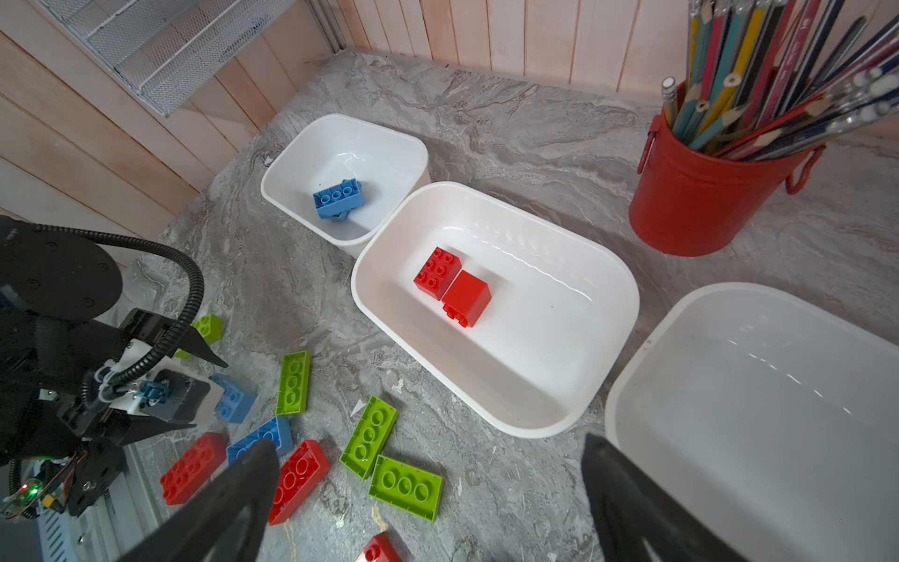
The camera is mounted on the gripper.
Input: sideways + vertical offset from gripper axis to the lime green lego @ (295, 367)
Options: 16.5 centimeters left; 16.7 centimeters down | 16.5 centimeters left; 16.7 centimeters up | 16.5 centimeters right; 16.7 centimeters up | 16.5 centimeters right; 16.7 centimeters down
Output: 16.5 centimeters left; 16.7 centimeters down
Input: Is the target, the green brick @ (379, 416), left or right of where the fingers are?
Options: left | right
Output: left
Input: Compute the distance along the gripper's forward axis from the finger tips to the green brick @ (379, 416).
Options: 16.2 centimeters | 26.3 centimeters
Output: 16.2 centimeters
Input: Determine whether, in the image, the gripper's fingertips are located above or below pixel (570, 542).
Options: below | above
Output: above
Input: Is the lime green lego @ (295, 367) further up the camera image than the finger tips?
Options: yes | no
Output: yes
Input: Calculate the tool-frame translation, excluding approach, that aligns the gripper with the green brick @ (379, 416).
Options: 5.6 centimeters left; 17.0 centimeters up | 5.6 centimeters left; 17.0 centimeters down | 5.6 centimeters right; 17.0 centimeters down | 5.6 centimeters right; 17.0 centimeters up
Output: 5.6 centimeters left; 17.0 centimeters down
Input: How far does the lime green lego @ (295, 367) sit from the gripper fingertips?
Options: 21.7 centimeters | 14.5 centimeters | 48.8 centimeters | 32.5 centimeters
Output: 32.5 centimeters
